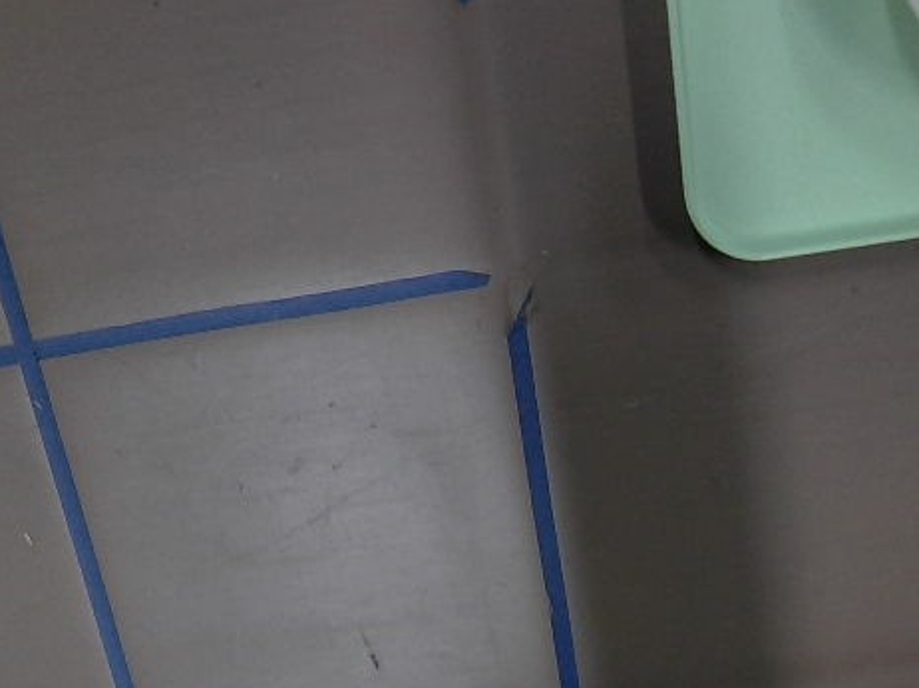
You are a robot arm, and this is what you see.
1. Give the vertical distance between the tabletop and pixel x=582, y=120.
0.0 in
